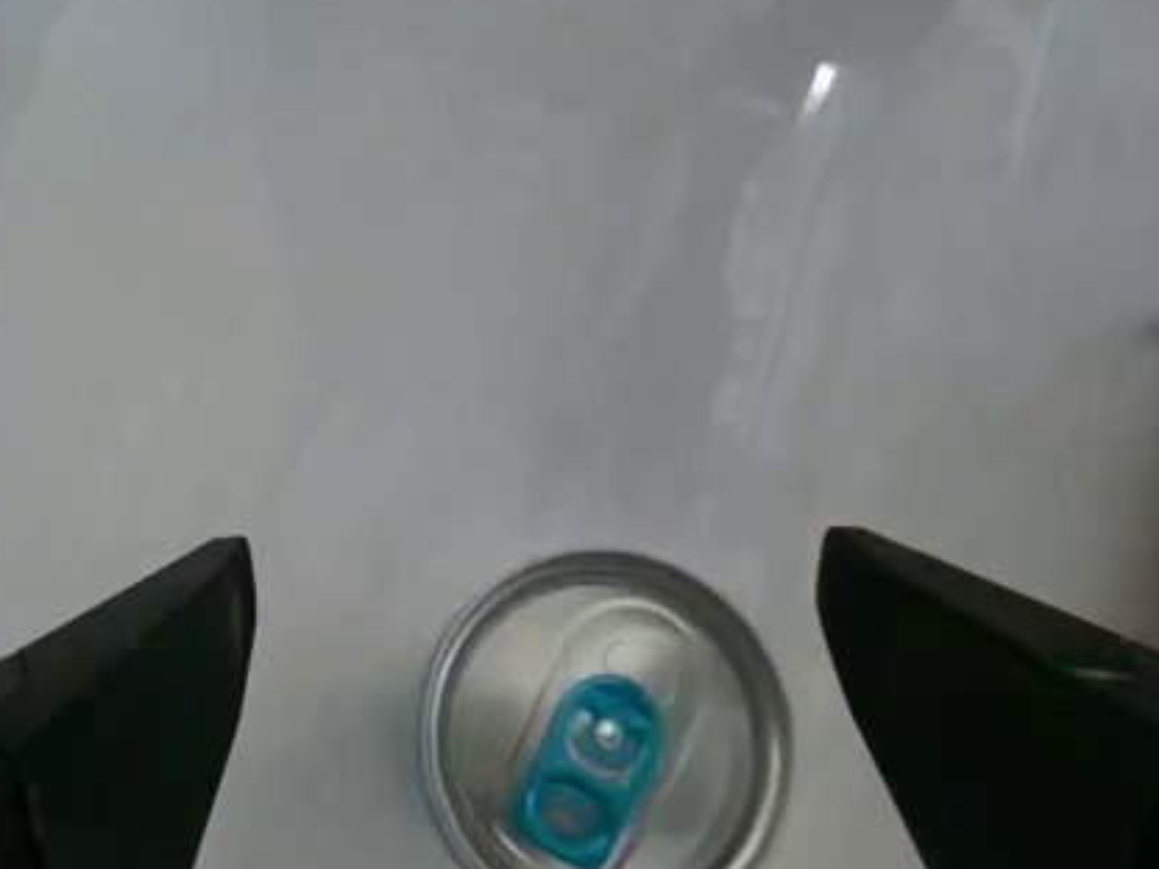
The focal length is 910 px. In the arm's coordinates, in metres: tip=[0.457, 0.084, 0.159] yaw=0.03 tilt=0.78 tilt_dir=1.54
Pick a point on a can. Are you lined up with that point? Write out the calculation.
Can: pixel (603, 706)
Spot straight below the gripper: (517, 630)
Offset right in the image ≈ 0.013 m
Offset up in the image ≈ -0.009 m
Image right, in the arm's axes = (cos(yaw), sin(yaw)) = (cos(0.03), sin(0.03)) = (1.000, 0.030)
Image up, in the arm's axes = (-sin(yaw), cos(yaw)) = (-0.030, 1.000)
Move = offset right × image right + offset up × image up = 0.013 × (1.000, 0.030) + (-0.009) × (-0.030, 1.000) = (0.013, -0.009) m
New position = tip + move = (0.457, 0.084) + (0.013, -0.009) = (0.470, 0.075) m
Length of the move = √(0.013² + (-0.009)²) = 0.016 m
Lined up (within 0.02 m)? 0.016 < 0.02, so yes
